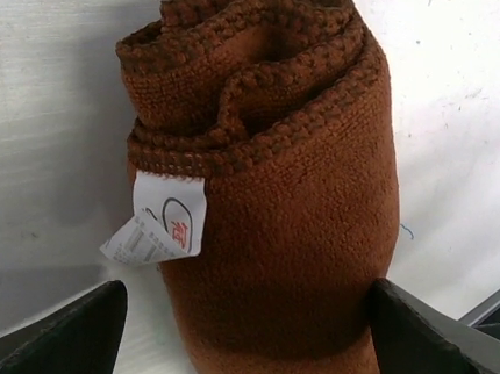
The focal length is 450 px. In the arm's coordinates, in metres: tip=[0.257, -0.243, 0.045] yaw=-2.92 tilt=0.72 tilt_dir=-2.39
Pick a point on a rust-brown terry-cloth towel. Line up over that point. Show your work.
Rust-brown terry-cloth towel: at (258, 78)
Spot straight below the gripper: (247, 285)
Offset right in the picture ≈ -0.006 m, after correcting for the viewing angle (in raw pixels, the point is right of the landing spot)
Offset up in the picture ≈ 0.070 m
Picture right, in the arm's axes = (cos(yaw), sin(yaw)) = (cos(-2.92), sin(-2.92)) = (-0.976, -0.220)
Picture up, in the arm's axes = (-sin(yaw), cos(yaw)) = (0.220, -0.976)
Move = offset right · picture right + offset up · picture up = -0.006 · (-0.976, -0.220) + 0.070 · (0.220, -0.976) = (0.021, -0.067) m
Goal = tip + move = (0.257, -0.243) + (0.021, -0.067) = (0.278, -0.310) m
Distance to move = √(0.021² + (-0.067)²) = 0.070 m
Already lined up (within 0.02 m)? 0.070 ≥ 0.02, so no
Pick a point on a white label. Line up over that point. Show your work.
White label: at (163, 230)
Spot straight below the gripper: (247, 285)
Offset right in the picture ≈ -0.028 m
Offset up in the picture ≈ 0.034 m
Picture right, in the arm's axes = (cos(yaw), sin(yaw)) = (cos(-2.92), sin(-2.92)) = (-0.976, -0.220)
Picture up, in the arm's axes = (-sin(yaw), cos(yaw)) = (0.220, -0.976)
Move = offset right · picture right + offset up · picture up = -0.028 · (-0.976, -0.220) + 0.034 · (0.220, -0.976) = (0.035, -0.027) m
Goal = tip + move = (0.257, -0.243) + (0.035, -0.027) = (0.292, -0.270) m
Distance to move = √(0.035² + (-0.027)²) = 0.044 m
Already lined up (within 0.02 m)? 0.044 ≥ 0.02, so no
